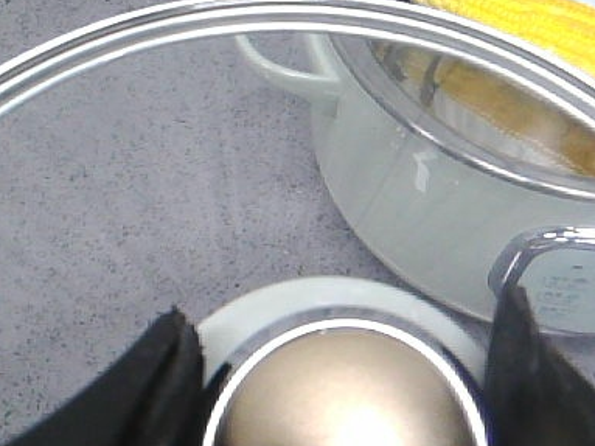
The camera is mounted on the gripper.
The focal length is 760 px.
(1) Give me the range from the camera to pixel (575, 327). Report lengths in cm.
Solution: Approximately 31.2 cm.
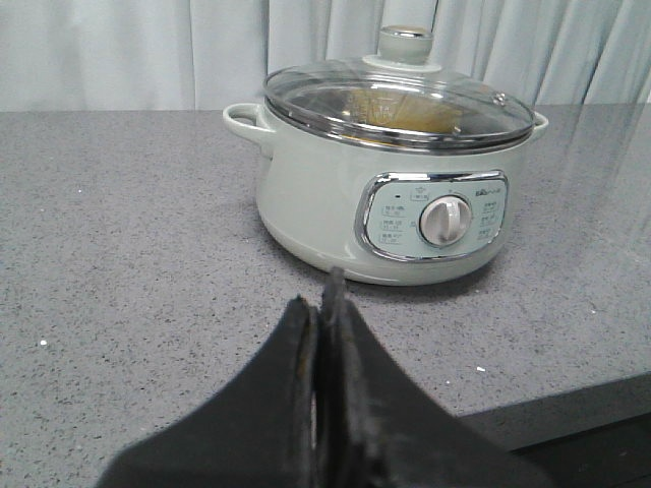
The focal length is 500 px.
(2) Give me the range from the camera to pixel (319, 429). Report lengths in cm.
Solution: Approximately 10.1 cm.
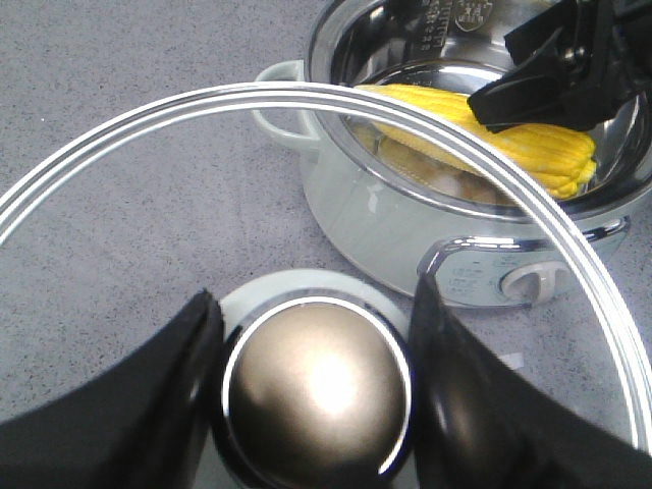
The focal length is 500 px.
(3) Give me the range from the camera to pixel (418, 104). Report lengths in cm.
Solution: Approximately 36.5 cm.
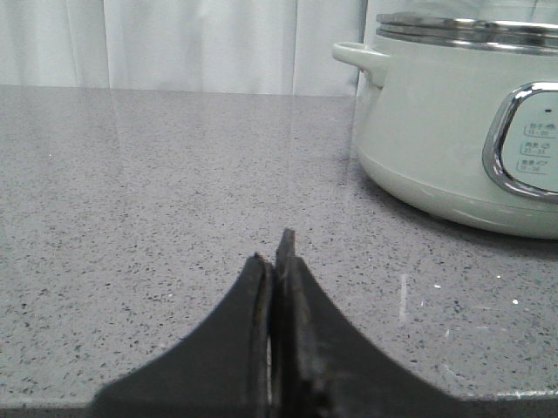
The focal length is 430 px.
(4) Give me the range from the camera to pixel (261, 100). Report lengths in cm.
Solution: Approximately 72.1 cm.
